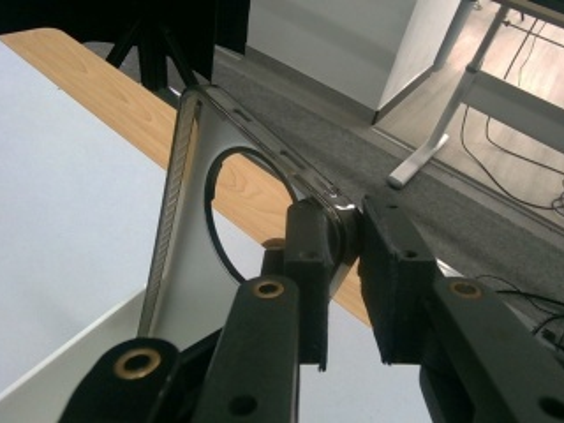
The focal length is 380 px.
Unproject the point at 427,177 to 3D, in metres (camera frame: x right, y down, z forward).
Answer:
(0.610, -0.144, 1.566)

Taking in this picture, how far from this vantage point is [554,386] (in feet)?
0.152

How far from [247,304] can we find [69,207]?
1.158ft

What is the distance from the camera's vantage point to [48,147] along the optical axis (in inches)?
16.22

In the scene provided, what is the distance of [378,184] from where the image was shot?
1.482 meters

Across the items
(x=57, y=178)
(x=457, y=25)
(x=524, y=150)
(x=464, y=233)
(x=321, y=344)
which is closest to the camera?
(x=321, y=344)

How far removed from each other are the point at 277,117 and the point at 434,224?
2.596 ft

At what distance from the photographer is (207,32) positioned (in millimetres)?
1386

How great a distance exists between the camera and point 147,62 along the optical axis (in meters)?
1.579

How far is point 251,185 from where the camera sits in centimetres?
45.0

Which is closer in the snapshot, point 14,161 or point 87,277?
point 87,277

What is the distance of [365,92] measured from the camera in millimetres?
1666

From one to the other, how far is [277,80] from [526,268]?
134.8 centimetres

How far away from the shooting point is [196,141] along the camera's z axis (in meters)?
0.138

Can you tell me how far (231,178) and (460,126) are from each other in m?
1.780

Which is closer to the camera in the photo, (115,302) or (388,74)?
(115,302)

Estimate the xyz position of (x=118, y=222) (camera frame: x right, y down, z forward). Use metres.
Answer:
(-0.148, 0.010, 0.360)

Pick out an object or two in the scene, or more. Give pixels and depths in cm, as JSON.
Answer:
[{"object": "phone case", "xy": [198, 238], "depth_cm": 16.4}]
